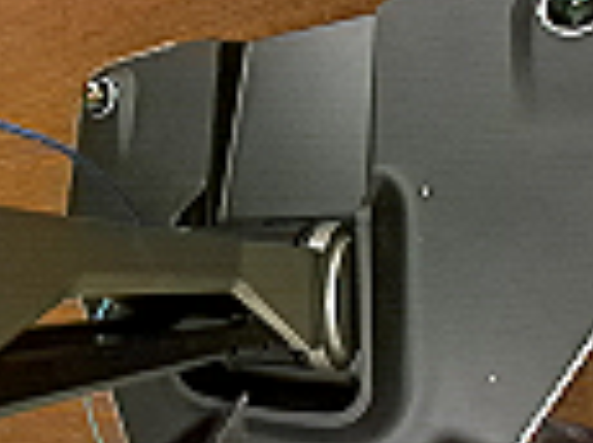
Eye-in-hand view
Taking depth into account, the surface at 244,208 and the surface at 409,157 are 19.5cm apart.
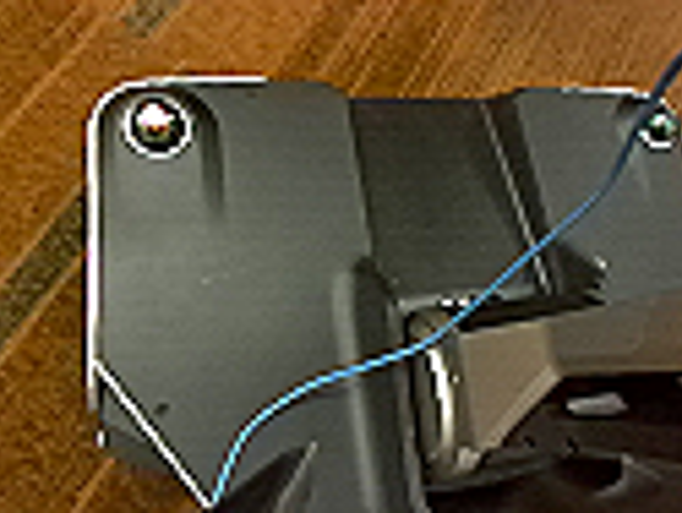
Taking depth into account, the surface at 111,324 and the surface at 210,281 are 7.8cm apart.
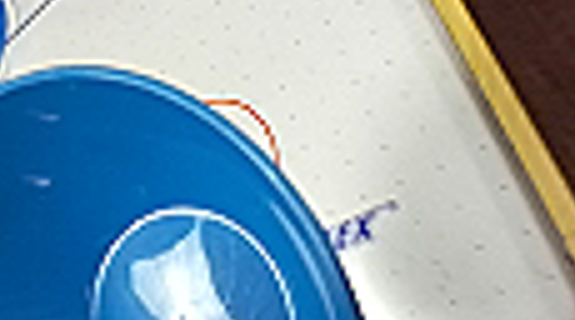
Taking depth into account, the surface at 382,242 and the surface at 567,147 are 77.7cm apart.
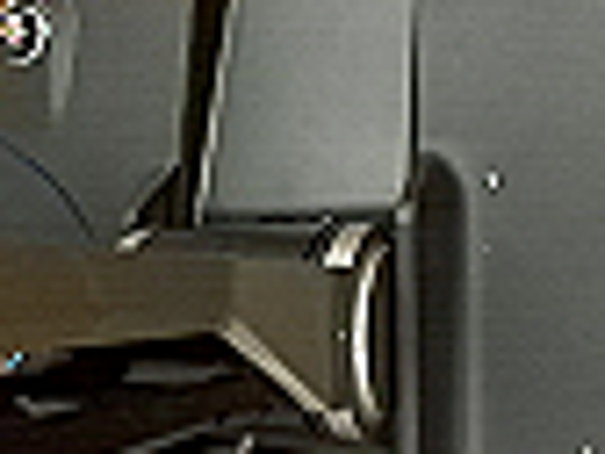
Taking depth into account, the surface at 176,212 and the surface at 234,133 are 8.0cm apart.
